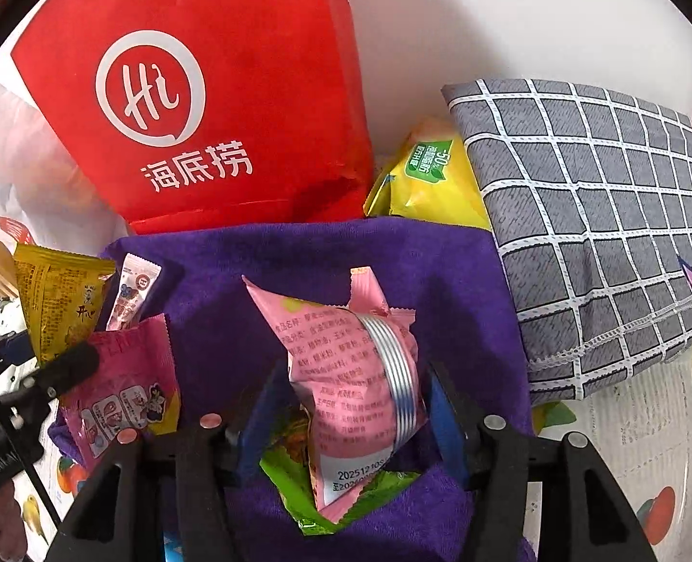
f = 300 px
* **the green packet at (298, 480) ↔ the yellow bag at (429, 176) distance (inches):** 7.5
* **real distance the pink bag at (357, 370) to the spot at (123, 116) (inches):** 7.8
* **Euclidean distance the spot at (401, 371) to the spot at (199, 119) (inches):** 6.5
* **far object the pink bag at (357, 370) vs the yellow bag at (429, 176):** yellow bag
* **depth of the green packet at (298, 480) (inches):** 3.9
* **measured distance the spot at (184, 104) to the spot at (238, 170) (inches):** 2.3
